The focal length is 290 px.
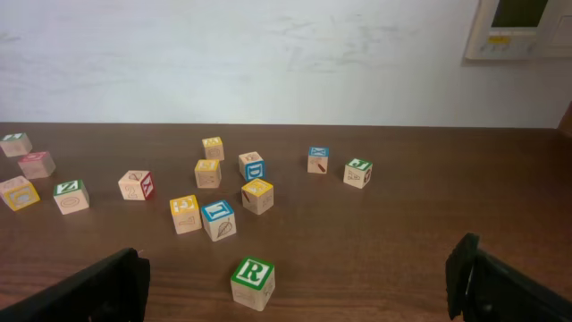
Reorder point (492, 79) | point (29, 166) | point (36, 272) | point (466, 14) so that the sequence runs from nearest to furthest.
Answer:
point (36, 272) < point (29, 166) < point (466, 14) < point (492, 79)

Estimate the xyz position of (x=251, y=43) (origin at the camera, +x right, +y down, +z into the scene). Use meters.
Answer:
(-0.060, -0.219, 0.544)

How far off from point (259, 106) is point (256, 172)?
216mm

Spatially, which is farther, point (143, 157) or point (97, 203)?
point (143, 157)

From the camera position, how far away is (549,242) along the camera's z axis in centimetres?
33.1

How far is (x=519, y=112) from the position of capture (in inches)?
23.81

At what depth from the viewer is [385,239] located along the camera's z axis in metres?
0.34

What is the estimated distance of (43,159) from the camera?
440 millimetres

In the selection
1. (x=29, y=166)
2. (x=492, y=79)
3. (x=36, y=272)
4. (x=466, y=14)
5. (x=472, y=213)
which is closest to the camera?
(x=36, y=272)

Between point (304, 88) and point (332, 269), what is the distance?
38.4cm

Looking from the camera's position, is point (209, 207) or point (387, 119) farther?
point (387, 119)

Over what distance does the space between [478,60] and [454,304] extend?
61.6cm

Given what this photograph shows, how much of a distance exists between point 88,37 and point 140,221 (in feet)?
1.33

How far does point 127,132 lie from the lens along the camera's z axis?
0.59m

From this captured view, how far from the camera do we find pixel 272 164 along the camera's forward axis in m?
0.48

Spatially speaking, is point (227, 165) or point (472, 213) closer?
point (472, 213)

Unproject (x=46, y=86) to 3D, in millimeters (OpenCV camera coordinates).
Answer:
(-487, -152, 591)

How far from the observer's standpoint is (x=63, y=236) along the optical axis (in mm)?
339

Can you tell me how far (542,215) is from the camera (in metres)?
0.37

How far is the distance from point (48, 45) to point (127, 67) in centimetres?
14.8

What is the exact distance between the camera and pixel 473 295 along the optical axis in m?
0.08

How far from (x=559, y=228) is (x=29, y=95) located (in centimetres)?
93.1

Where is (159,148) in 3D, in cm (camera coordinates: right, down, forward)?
(-22.7, -2.0, 52.9)
